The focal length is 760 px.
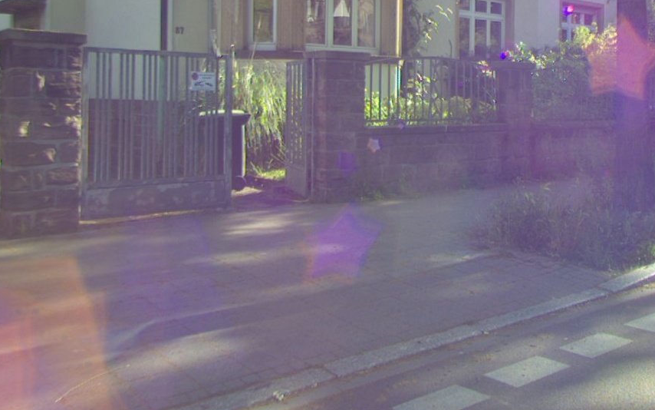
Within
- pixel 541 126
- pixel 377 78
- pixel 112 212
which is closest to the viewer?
pixel 112 212

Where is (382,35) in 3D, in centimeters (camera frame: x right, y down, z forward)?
(106, -314, 1455)

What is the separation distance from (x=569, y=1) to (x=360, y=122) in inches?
456

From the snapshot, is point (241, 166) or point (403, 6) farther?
point (403, 6)

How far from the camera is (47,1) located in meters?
16.4

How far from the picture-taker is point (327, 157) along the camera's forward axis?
935 centimetres

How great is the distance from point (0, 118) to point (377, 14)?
8.60m

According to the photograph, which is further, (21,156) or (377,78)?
(377,78)

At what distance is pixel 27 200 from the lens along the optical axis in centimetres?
741

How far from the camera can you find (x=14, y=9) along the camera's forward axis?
56.9 feet

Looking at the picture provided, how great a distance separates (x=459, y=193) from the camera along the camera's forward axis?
390 inches

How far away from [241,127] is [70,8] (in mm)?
7754

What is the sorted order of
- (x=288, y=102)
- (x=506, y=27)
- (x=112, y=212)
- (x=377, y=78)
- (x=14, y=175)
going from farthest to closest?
1. (x=506, y=27)
2. (x=377, y=78)
3. (x=288, y=102)
4. (x=112, y=212)
5. (x=14, y=175)

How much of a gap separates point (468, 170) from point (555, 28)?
1029 centimetres

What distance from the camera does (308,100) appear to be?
9.39 meters

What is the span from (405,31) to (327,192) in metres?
7.96

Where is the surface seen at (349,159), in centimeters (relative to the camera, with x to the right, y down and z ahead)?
(29, -55, 949)

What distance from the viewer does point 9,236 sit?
7.37 meters

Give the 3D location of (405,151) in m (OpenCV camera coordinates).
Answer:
(1.03, -0.68, 10.02)

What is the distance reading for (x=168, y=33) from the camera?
527 inches

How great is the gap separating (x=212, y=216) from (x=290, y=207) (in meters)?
0.95

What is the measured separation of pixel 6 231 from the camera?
7.51m

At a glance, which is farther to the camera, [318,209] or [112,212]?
[318,209]
